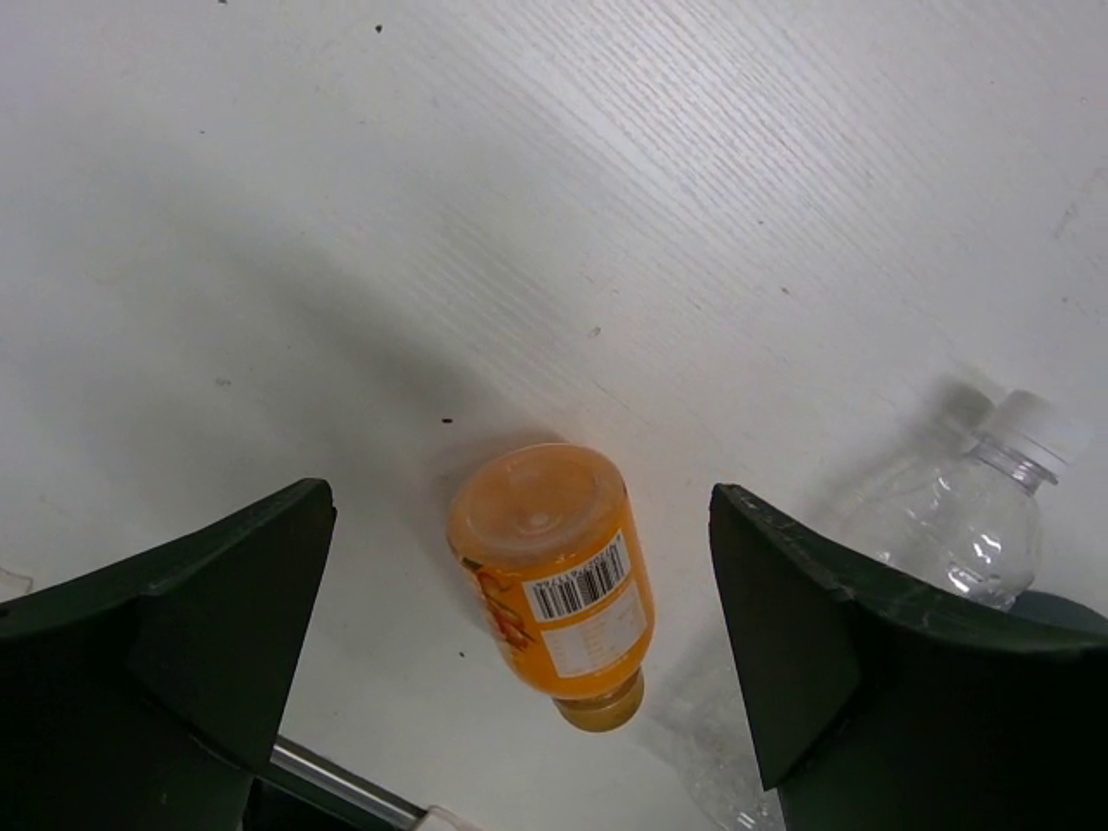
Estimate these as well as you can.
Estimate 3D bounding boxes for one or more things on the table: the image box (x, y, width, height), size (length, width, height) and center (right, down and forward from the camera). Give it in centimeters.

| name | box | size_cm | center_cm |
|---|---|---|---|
| orange juice bottle | [448, 445, 206, 287] | [11.5, 5.7, 7.5] | [0.9, 6.7, 25.3] |

